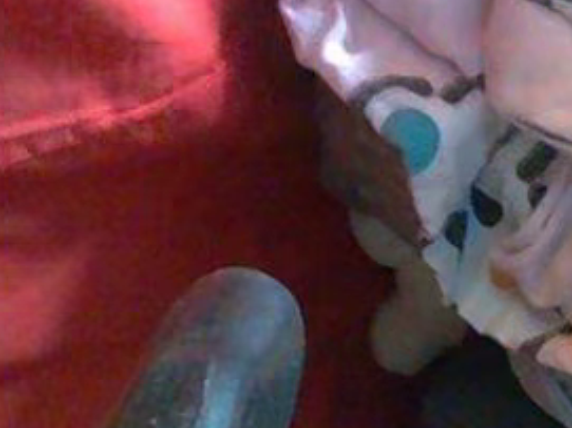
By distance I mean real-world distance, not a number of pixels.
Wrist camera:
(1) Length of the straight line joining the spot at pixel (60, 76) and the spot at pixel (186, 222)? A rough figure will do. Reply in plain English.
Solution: Straight-line distance, the spot at pixel (60, 76) to the spot at pixel (186, 222): 12 cm.
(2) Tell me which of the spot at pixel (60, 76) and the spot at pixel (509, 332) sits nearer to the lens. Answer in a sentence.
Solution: Looking at the spot at pixel (60, 76) and the spot at pixel (509, 332), the camera sits closer to the spot at pixel (60, 76).
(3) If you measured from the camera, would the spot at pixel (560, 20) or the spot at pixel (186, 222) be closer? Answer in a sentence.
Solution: Weighing the spot at pixel (560, 20) against the spot at pixel (186, 222) for camera distance, the nearer is the spot at pixel (560, 20).
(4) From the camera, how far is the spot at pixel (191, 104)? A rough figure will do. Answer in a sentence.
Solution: The distance from the camera to the spot at pixel (191, 104) is 34 cm.
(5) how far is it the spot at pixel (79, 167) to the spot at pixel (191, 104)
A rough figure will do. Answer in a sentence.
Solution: Between the spot at pixel (79, 167) and the spot at pixel (191, 104), the distance is 5 cm.
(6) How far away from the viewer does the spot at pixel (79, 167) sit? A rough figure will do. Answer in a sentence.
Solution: The spot at pixel (79, 167) sits 31 cm from the camera.
